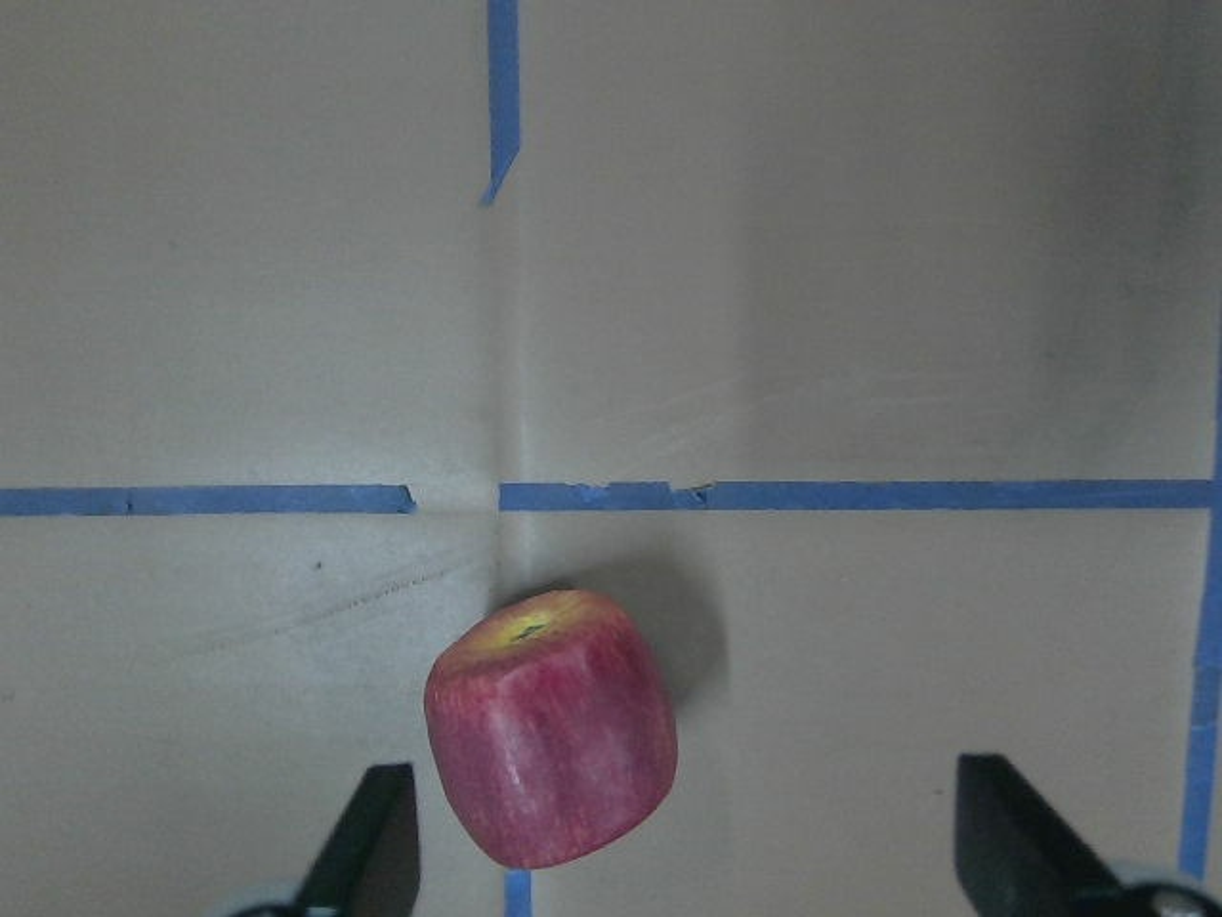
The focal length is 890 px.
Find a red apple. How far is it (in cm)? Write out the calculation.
Pixel: (548, 717)
Edges: (504, 608), (597, 849)
Size in the image = sqrt((597 - 504)^2 + (849 - 608)^2) = 258 px
Real size: about 7.8 cm
Depth = focal length * real size / size in the image = 890 * 7.8 / 258 = 26.9 cm
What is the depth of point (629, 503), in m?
0.31
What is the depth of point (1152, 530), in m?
0.30
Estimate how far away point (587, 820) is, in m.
0.26
